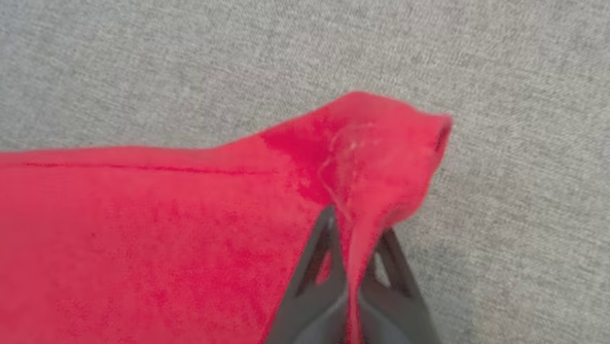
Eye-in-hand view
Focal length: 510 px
Question: The surface at column 12, row 301 — depth?
Answer: ~0.153 m

Question: The surface at column 70, row 93 — depth?
Answer: ~0.184 m

Question: The surface at column 452, row 312 — depth?
Answer: ~0.140 m

Question: The surface at column 11, row 309 — depth?
Answer: ~0.152 m

Question: The surface at column 475, row 164 — depth?
Answer: ~0.148 m

